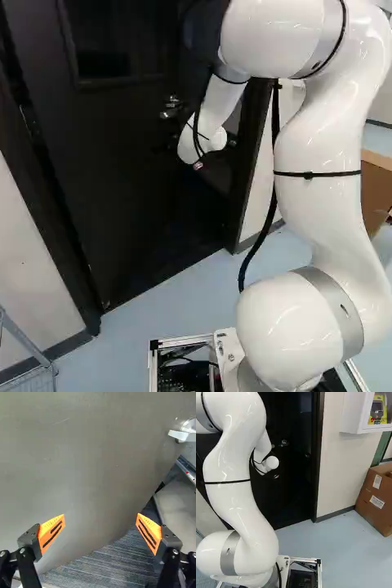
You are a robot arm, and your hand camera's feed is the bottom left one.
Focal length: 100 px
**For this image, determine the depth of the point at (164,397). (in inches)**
Roughly 10 in.

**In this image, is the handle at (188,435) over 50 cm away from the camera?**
No.

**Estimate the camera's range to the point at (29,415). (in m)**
Depth: 0.17 m.

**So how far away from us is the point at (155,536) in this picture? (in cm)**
Estimated at 12 cm.

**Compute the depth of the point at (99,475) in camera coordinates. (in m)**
Approximately 0.33 m.

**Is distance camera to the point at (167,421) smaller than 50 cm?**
Yes.

